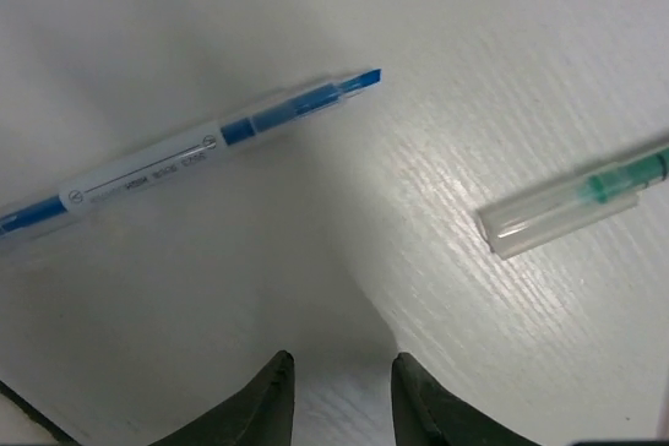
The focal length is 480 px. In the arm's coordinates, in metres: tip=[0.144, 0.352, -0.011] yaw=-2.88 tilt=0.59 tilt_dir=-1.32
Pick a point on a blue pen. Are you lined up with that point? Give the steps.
Blue pen: at (205, 143)
Spot straight below the gripper: (342, 358)
Offset right in the picture ≈ -0.037 m
Offset up in the picture ≈ 0.065 m
Picture right, in the arm's axes = (cos(yaw), sin(yaw)) = (cos(-2.88), sin(-2.88)) = (-0.966, -0.259)
Picture up, in the arm's axes = (-sin(yaw), cos(yaw)) = (0.259, -0.966)
Move = offset right × picture right + offset up × picture up = -0.037 × (-0.966, -0.259) + 0.065 × (0.259, -0.966) = (0.053, -0.053) m
Goal = tip + move = (0.144, 0.352) + (0.053, -0.053) = (0.197, 0.299) m
Length of the move = √(0.053² + (-0.053)²) = 0.075 m
Lined up (within 0.02 m)? 0.075 ≥ 0.02, so no
